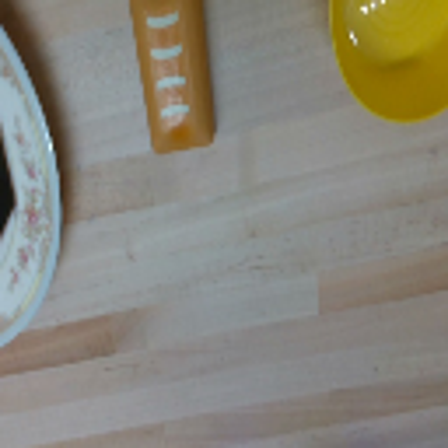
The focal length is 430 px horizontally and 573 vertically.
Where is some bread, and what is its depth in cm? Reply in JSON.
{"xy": [173, 71], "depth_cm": 30.6}
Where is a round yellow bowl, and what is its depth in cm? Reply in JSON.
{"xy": [400, 54], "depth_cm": 32.6}
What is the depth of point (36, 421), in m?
0.459
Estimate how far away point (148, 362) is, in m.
0.432
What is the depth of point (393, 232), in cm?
38.0
